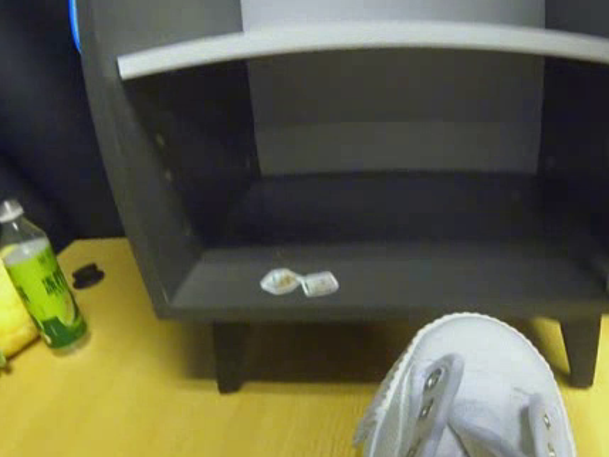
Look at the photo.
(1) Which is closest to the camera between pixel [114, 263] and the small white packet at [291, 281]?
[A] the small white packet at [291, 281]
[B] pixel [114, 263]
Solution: [A] the small white packet at [291, 281]
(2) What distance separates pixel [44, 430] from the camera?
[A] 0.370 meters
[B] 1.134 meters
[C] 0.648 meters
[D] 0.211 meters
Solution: [A] 0.370 meters
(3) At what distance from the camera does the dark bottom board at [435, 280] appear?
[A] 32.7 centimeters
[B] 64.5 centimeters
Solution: [A] 32.7 centimeters
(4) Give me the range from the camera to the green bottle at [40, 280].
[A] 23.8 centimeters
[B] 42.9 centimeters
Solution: [B] 42.9 centimeters
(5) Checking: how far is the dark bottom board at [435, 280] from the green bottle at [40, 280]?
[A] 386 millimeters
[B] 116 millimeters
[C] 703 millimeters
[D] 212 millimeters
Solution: [A] 386 millimeters
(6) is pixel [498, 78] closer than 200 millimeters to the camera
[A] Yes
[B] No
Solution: [B] No
